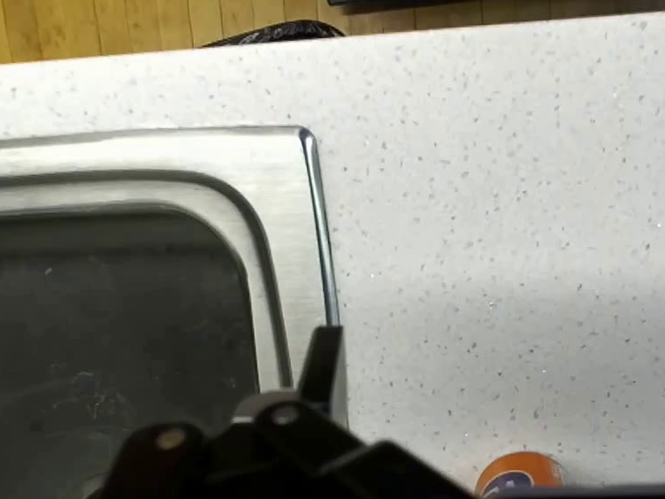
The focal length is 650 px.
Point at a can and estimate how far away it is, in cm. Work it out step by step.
Location: (523, 470)
Edges: (477, 477), (561, 466)
Size in the image = sqrt((561 - 477)**2 + (477 - 466)**2) = 85 px
Actual size ~ 4.8 cm
Depth = focal length * actual size / size in the image = 650 * 4.8 / 85 = 36.7 cm
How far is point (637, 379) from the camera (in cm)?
35.9
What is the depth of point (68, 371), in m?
0.496
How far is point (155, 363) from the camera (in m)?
0.487
